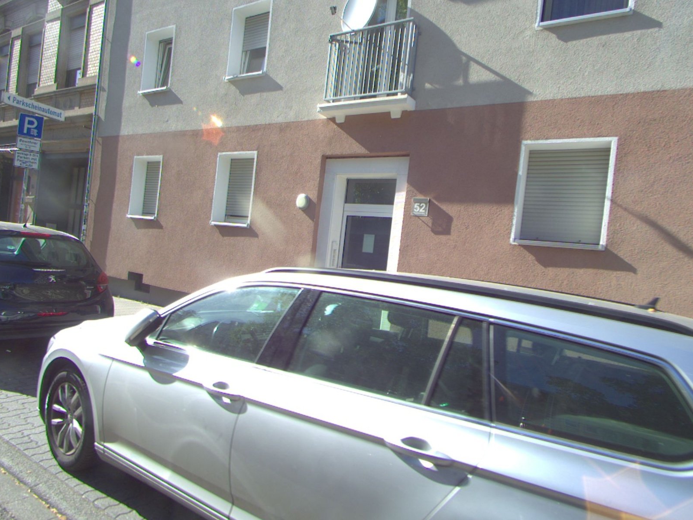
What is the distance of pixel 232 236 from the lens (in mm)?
8433

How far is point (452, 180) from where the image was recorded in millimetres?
6128

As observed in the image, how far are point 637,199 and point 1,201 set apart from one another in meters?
17.9

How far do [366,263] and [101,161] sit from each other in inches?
308

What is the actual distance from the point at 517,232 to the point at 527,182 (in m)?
0.73

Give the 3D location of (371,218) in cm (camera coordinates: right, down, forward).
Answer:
(43, -68, 725)

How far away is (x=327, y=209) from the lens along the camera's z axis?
7.42 metres

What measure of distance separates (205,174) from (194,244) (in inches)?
54.7

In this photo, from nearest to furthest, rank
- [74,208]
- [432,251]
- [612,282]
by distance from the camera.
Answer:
[612,282]
[432,251]
[74,208]

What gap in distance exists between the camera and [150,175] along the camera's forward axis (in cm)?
1042

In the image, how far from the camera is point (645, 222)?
486 cm

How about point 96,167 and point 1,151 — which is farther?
point 1,151

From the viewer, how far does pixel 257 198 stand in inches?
319

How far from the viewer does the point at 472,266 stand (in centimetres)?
589

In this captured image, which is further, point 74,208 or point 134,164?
point 74,208

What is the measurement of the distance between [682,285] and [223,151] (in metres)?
7.74

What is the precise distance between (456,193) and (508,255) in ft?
3.65

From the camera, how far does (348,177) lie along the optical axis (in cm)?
746

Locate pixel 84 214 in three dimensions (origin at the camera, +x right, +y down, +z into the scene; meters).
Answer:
(-7.87, -1.31, 13.11)

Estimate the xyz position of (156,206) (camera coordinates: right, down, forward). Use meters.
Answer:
(-4.32, -1.16, 9.88)

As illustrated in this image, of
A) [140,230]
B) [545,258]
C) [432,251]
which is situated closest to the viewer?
[545,258]

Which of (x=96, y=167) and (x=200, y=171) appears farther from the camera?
(x=96, y=167)

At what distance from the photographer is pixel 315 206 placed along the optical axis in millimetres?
7398
